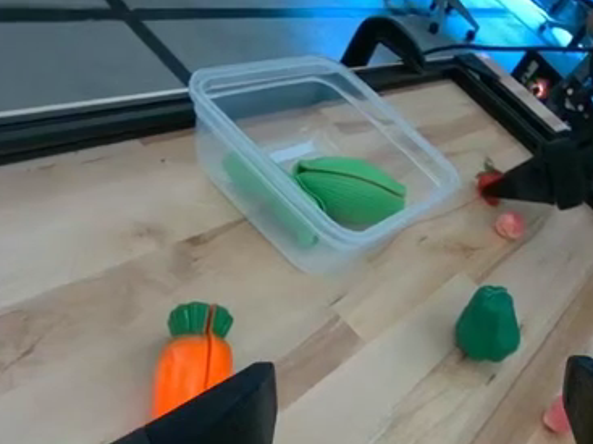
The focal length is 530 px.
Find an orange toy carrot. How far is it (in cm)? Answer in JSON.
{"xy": [194, 365], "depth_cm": 26.1}
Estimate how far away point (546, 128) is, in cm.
76.0
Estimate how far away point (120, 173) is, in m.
0.359
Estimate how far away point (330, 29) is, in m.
2.732
